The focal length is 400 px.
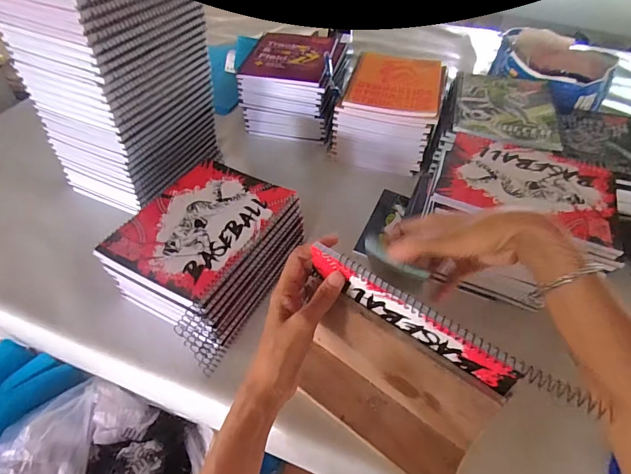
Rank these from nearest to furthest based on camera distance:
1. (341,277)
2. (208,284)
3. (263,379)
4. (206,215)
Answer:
1. (263,379)
2. (341,277)
3. (208,284)
4. (206,215)

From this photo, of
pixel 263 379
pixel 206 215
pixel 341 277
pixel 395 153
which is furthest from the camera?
pixel 395 153

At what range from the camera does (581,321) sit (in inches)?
11.51

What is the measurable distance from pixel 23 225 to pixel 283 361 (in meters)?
0.518

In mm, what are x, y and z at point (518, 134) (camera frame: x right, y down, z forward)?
(291, -147, 573)

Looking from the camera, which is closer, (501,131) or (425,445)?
(425,445)

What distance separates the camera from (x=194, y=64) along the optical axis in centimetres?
56.4

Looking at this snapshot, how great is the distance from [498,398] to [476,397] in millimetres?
17

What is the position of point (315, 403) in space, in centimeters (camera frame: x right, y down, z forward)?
(0.0, 17.4, 41.7)

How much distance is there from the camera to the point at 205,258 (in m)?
0.437

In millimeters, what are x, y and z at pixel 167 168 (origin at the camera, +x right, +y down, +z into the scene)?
(-224, -103, 604)

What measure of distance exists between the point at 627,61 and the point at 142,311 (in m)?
1.326

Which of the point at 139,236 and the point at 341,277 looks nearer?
the point at 341,277

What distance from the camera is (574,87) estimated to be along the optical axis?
66.3cm

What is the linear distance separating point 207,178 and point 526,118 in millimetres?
470

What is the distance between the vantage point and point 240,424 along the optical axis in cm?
31.6

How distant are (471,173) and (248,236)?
278mm

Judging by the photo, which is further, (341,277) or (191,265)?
(191,265)

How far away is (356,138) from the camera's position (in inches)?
25.47

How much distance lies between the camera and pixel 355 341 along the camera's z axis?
0.400 m

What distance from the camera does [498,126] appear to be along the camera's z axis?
58.8 centimetres

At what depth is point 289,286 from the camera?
366mm

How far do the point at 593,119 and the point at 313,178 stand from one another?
0.469 metres
